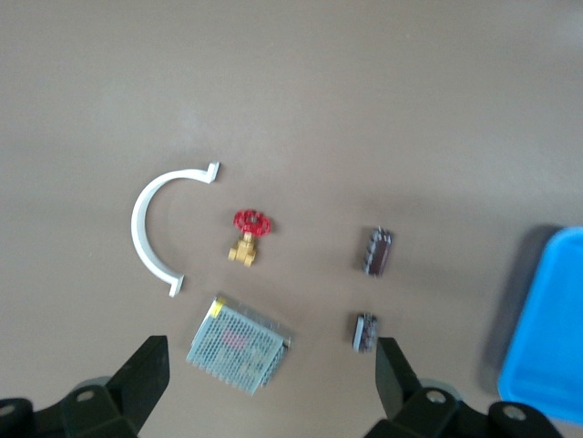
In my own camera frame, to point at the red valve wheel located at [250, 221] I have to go up.
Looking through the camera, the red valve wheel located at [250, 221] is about 47.2 centimetres away.
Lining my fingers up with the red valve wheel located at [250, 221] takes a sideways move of 4.9 centimetres to the left.
